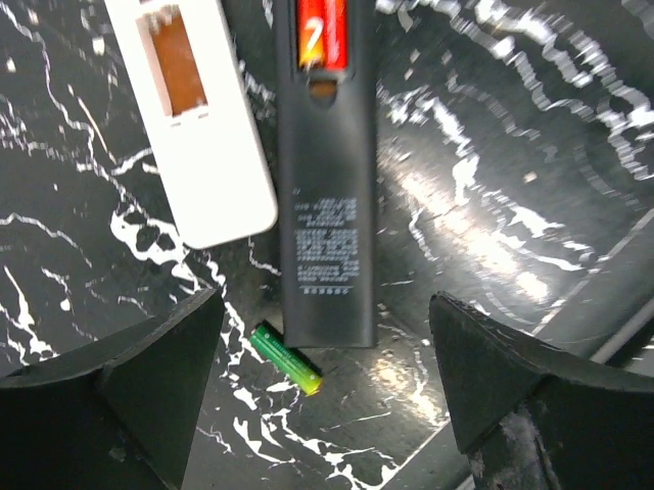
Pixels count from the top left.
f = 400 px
Q: Let me know the depth of the black remote seen at (327, 195).
[A] 1377 mm [B] 352 mm [C] 696 mm [D] 178 mm
A: D
Q: Quick one: depth of the white remote seen at (189, 113)?
[A] 175 mm [B] 101 mm [C] 306 mm
A: A
Q: If I'm looking through this camera, how far away is the loose green battery seen at (286, 358)?
[A] 200 mm [B] 44 mm [C] 72 mm [D] 120 mm
A: A
Q: what is distance of the red battery seen at (318, 36) to the camera
[A] 96 mm [B] 167 mm
A: B
Q: When you look at this picture and think about how far things are from the camera, which would you say is nearer, the spot at (519, 451) or the spot at (300, 469)?
[A] the spot at (300, 469) [B] the spot at (519, 451)
A: B
Q: Depth comparison between the spot at (344, 129) and the spot at (27, 156): which is farther?
[A] the spot at (27, 156) [B] the spot at (344, 129)
A: A
